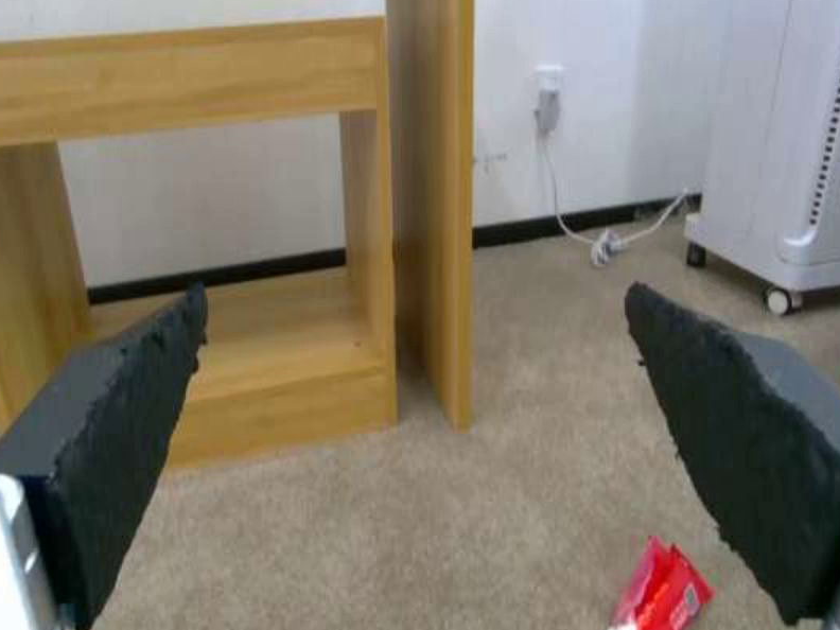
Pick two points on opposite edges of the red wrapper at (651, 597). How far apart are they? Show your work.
Physical span ~ 8.0 cm
Opposite edges: (628, 586), (694, 617)
Span in the image = sqrt((694 - 628)**2 + (617 - 586)**2) = 73 px
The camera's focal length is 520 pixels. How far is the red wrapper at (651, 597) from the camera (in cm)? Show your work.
Depth = focal length * physical span / span in the image = 520 * 8.0 / 73 = 57.0 cm
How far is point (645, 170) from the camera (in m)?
1.619
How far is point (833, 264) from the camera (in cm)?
106.8
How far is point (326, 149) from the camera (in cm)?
136.4
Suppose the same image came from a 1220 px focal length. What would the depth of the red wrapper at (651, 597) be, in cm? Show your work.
Depth = focal length * physical span / span in the image = 1220 * 8.0 / 73 = 133.7 cm
